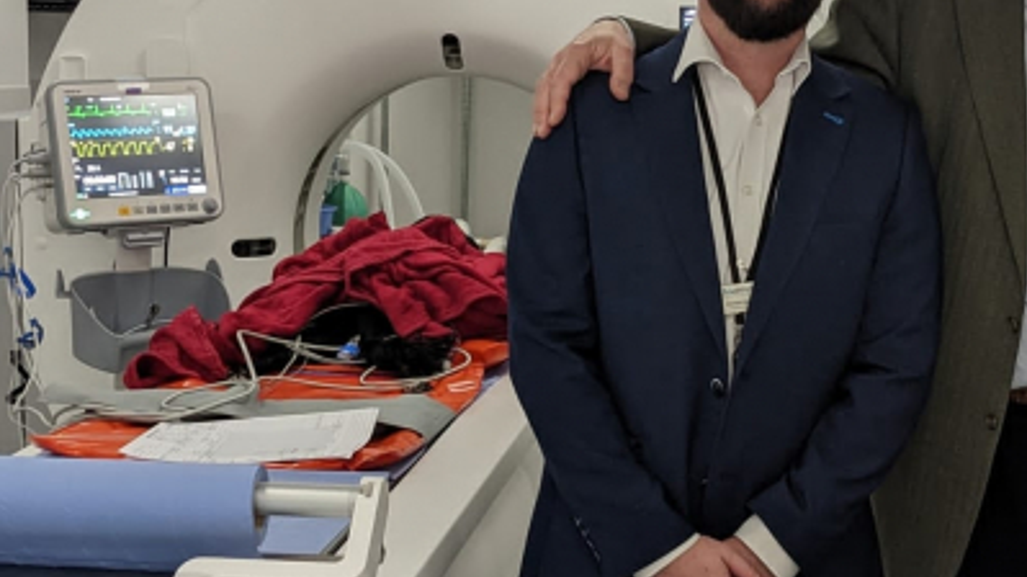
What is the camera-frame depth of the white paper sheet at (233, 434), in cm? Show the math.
Edges: (119, 450), (373, 433)
Actual span parallel to the image plane: about 28.6 cm
Span in the image = sqrt((373 - 119)^2 + (450 - 433)^2) = 255 px
Focal length: about 1850 px
Distance = focal length * actual span / span in the image = 1850 * 28.6 / 255 = 207.5 cm
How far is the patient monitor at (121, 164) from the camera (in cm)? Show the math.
Edges: (47, 156), (219, 156)
Actual span parallel to the image plane: about 29.0 cm
Span in the image = 219 - 47 = 172 px
Distance = focal length * actual span / span in the image = 1850 * 29.0 / 172 = 311.9 cm
